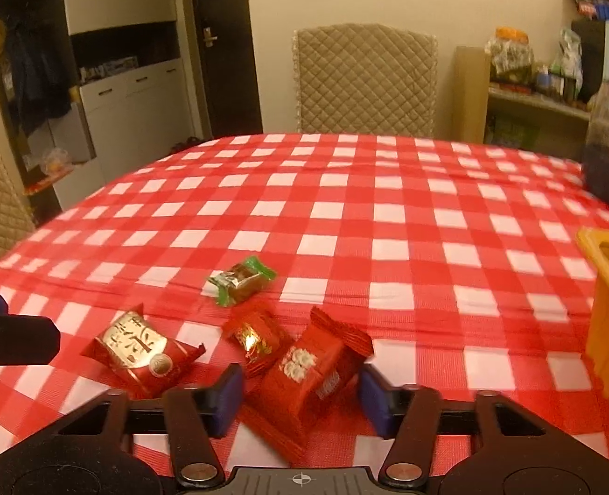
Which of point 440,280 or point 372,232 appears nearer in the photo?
point 440,280

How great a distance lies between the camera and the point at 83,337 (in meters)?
0.195

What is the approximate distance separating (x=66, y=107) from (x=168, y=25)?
125.1 cm

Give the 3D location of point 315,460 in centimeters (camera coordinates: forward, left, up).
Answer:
(12.9, -0.5, -9.0)

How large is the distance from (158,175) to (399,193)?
0.298 m

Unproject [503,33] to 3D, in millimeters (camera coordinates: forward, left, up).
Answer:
(816, -619, 696)

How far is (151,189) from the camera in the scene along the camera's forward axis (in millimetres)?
389

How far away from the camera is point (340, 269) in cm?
23.6

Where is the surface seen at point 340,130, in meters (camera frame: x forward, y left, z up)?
(1.036, -0.110, 0.363)

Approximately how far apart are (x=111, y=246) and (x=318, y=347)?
0.805 ft

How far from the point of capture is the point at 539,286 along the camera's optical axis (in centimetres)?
20.7

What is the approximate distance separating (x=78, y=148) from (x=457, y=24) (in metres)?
2.091

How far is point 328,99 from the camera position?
0.994 meters

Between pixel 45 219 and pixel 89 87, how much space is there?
0.846 m

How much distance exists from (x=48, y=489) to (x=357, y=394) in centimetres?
13.8

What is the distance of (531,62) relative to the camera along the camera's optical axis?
793 millimetres

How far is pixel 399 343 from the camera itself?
0.179m

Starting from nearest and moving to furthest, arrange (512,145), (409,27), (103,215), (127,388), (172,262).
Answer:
1. (127,388)
2. (172,262)
3. (103,215)
4. (409,27)
5. (512,145)

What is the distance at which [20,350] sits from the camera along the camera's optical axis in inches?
3.56

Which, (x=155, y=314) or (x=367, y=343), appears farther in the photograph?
(x=155, y=314)

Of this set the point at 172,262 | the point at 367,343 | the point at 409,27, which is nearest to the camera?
the point at 367,343

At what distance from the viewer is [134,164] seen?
2.249 meters

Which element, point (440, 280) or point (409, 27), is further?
point (409, 27)
